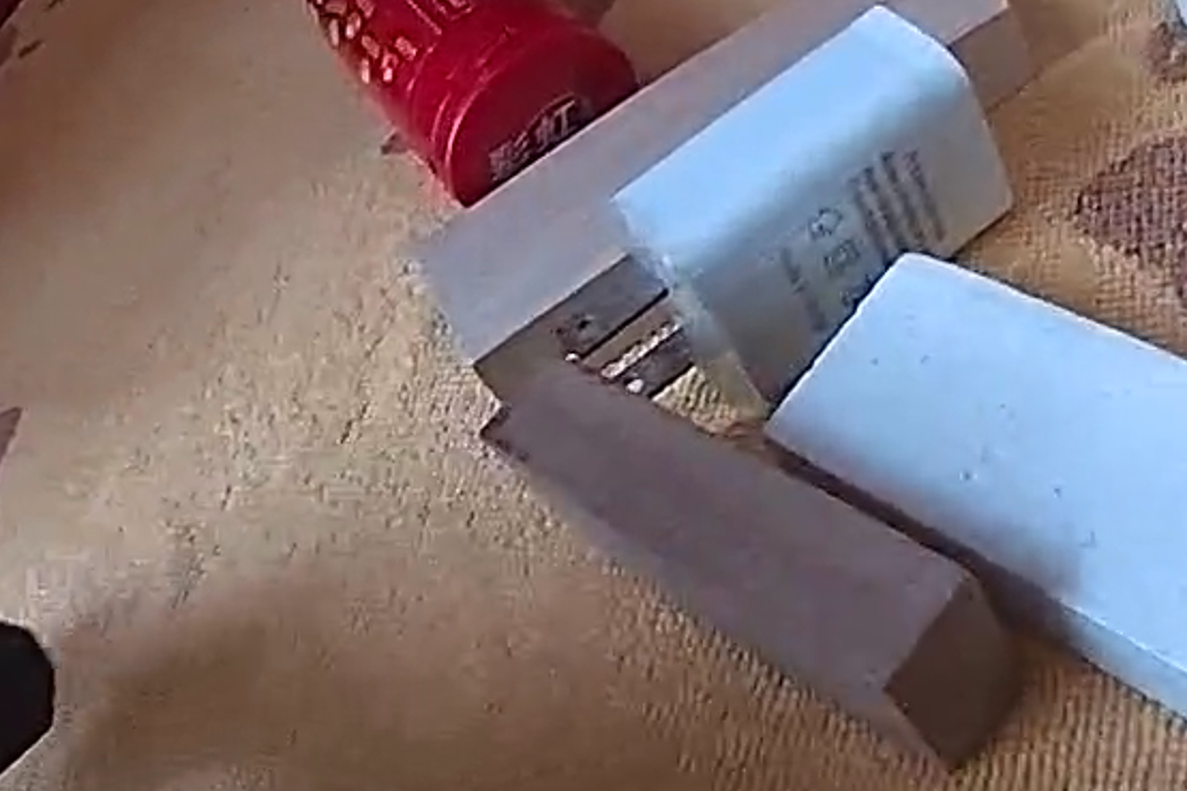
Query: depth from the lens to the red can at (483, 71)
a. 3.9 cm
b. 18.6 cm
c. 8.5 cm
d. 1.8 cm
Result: b.
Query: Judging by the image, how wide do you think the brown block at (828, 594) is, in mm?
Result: 16 mm
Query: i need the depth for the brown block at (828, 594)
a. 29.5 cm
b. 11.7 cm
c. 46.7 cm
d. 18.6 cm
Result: b.
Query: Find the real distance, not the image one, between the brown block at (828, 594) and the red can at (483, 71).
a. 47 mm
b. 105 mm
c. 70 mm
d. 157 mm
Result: b.
